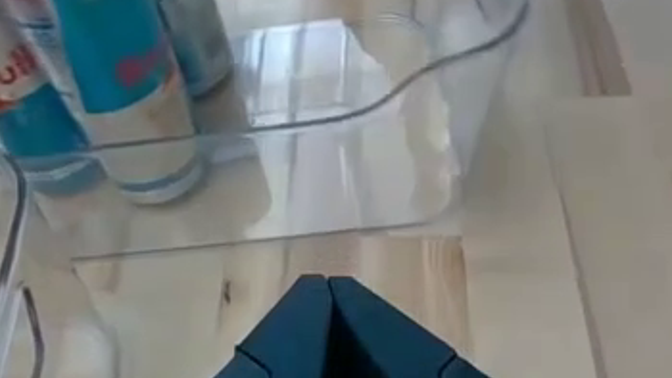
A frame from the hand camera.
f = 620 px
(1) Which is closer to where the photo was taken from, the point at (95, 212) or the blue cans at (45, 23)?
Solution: It's the blue cans at (45, 23).
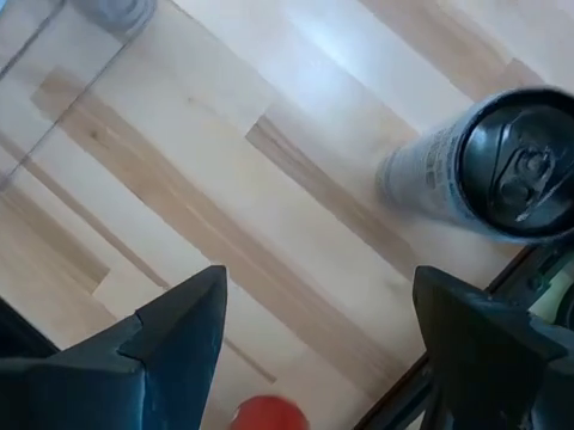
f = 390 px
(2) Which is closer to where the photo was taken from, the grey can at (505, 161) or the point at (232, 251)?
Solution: It's the grey can at (505, 161).
